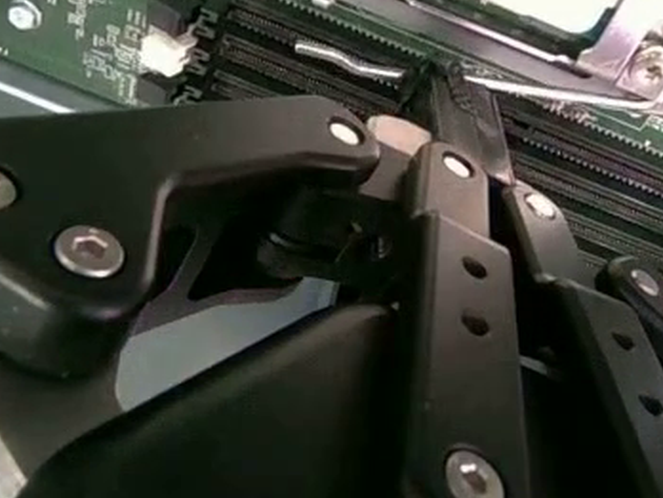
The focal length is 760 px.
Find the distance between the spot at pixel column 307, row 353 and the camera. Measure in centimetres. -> 8.1
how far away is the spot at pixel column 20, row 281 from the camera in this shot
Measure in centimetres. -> 6.9
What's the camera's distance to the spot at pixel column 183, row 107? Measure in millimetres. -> 100
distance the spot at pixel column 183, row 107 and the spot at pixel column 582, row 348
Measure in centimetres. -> 5.9
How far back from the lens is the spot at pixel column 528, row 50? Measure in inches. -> 5.9
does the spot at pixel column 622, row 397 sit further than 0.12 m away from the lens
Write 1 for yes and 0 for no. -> 0
